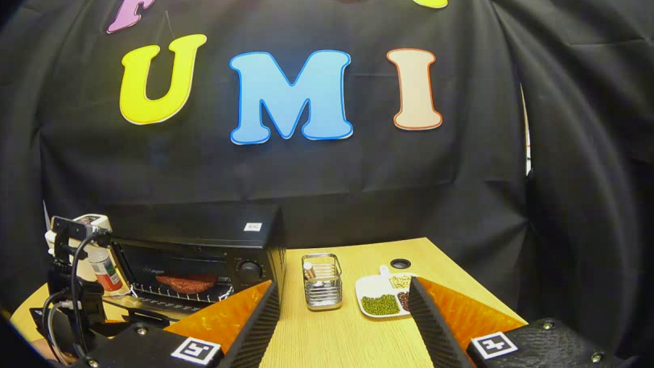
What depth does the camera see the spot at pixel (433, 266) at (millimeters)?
575 mm
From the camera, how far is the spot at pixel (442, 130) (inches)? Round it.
28 in
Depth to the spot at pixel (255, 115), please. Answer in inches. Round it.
26 in
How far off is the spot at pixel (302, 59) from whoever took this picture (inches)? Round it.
25 in
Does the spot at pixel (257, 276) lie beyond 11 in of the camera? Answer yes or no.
Yes
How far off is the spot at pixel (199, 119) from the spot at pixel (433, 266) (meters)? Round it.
0.78 m
